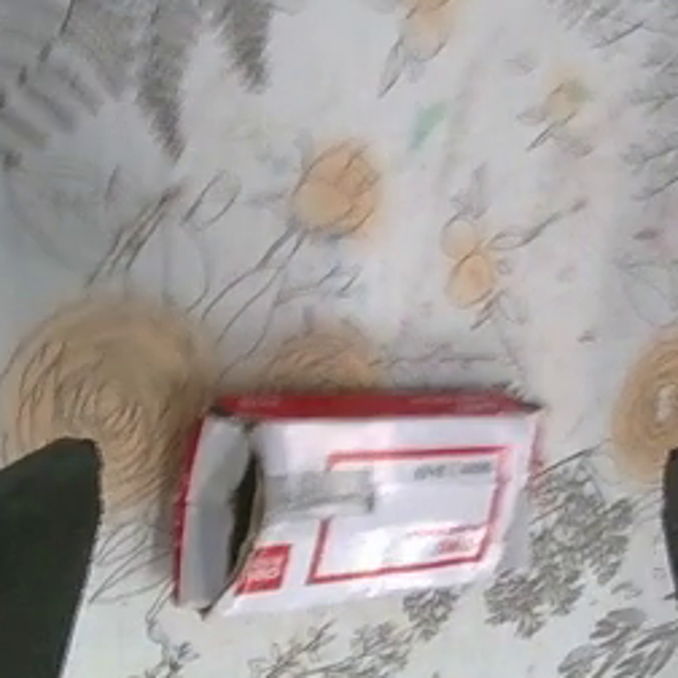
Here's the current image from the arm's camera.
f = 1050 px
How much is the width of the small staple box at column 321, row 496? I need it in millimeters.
Around 40 mm
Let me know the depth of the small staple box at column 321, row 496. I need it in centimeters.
Around 19.2 cm
